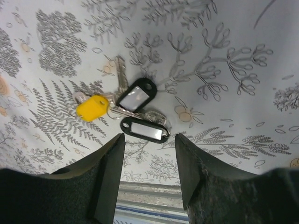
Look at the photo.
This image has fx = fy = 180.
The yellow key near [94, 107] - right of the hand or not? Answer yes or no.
No.

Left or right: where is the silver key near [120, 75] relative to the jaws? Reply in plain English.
From what I can see, left.

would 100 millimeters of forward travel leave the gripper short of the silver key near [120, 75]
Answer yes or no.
No.

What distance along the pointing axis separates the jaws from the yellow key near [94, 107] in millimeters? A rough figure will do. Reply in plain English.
Estimated 42 millimeters.

